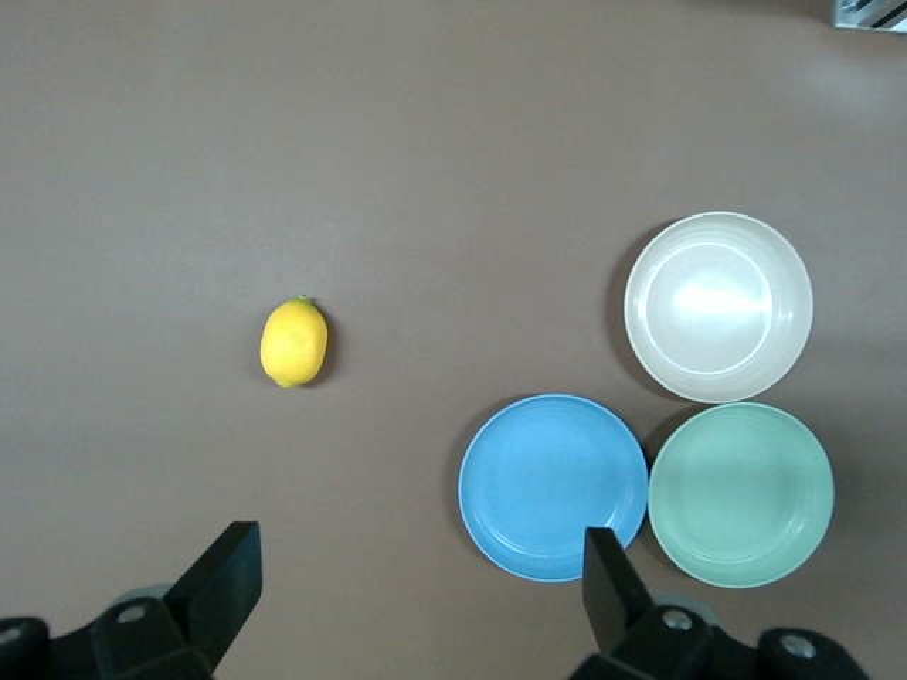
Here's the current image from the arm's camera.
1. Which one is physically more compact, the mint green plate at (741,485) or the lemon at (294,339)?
the lemon
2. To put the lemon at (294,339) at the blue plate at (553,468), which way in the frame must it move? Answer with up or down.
down
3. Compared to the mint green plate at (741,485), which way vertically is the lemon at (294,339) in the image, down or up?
up
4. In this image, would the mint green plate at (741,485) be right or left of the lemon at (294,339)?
right
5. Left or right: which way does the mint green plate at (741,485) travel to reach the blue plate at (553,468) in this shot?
left
